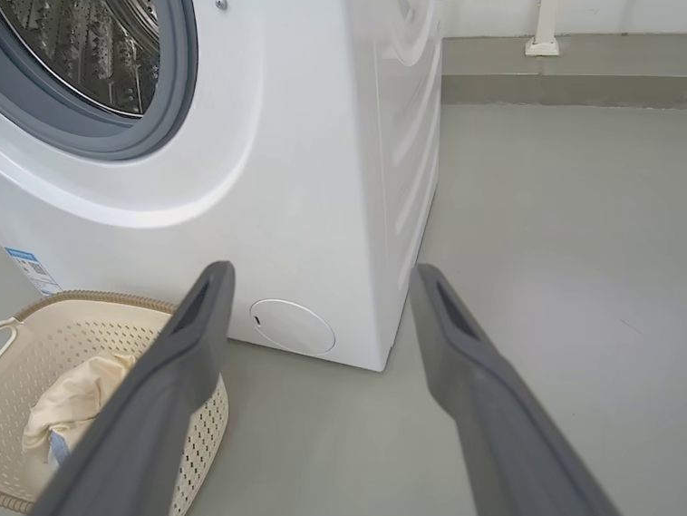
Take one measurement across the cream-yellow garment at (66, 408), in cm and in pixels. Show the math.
Real size ≈ 11.9 cm
Opposite edges: (35, 452), (107, 352)
Size in pixels = sqrt((107 - 35)^2 + (452 - 352)^2) = 123 px
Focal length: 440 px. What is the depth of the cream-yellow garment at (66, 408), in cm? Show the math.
Distance from the camera = focal length * real size / size in pixels = 440 * 11.9 / 123 = 42.6 cm
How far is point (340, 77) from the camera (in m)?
0.291
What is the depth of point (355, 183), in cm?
34.1
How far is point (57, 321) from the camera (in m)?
0.525
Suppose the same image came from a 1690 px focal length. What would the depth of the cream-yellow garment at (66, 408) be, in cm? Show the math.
Distance from the camera = focal length * real size / size in pixels = 1690 * 11.9 / 123 = 163.5 cm
